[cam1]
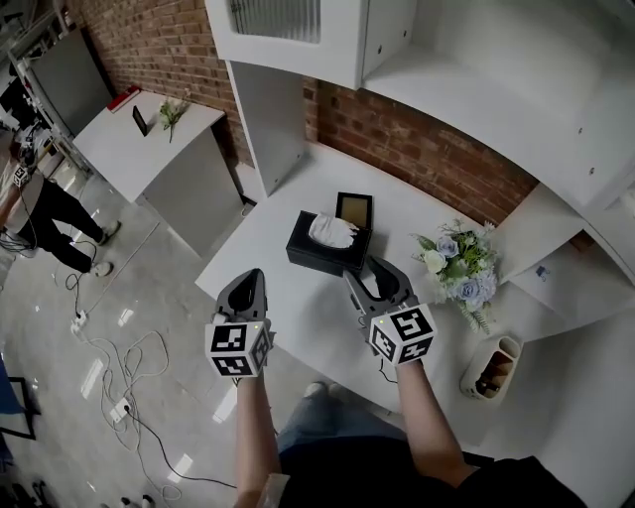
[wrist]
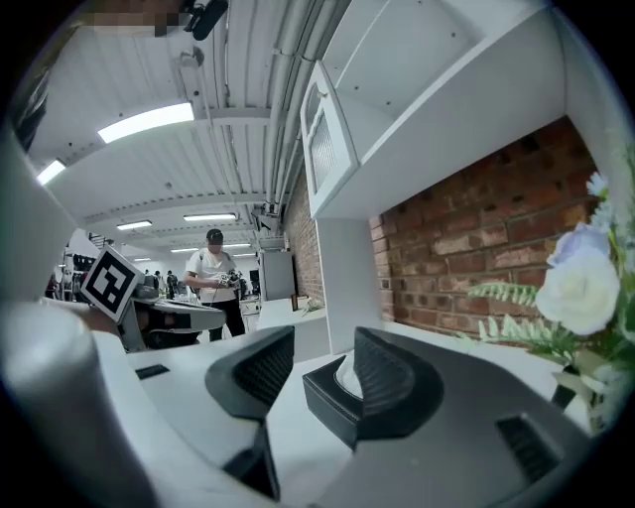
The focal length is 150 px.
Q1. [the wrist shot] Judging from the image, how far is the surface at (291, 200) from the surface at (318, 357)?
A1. 2.320 m.

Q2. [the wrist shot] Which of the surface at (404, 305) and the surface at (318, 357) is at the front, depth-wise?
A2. The surface at (404, 305).

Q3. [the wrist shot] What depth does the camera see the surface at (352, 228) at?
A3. 0.572 m.

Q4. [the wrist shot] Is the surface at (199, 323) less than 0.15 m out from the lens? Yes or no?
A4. No.

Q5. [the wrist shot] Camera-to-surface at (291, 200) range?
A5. 2.496 m.

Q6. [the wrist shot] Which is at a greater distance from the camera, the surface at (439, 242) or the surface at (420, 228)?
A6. The surface at (420, 228).

